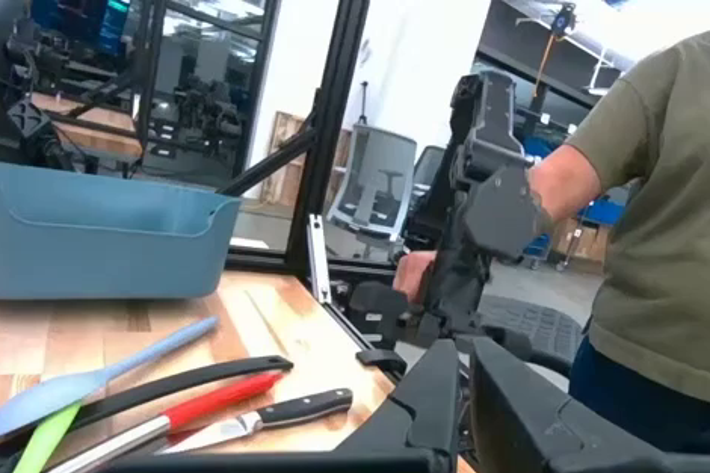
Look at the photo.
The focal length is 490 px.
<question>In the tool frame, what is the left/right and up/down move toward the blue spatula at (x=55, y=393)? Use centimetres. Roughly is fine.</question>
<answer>It's 25 cm left and 13 cm down.</answer>
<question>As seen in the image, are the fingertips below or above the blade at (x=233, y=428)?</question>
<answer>The fingertips appear above the blade at (x=233, y=428) in the image.</answer>
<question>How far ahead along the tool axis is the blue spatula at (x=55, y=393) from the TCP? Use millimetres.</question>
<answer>About 177 mm, forward only.</answer>
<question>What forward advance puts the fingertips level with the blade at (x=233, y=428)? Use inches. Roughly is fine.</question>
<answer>It's 9 in.</answer>
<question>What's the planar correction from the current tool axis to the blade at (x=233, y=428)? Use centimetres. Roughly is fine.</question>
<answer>You'd move 16 cm left and 19 cm down.</answer>
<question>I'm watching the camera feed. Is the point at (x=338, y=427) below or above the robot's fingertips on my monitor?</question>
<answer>In the frame, the point at (x=338, y=427) is below the robot's fingertips.</answer>
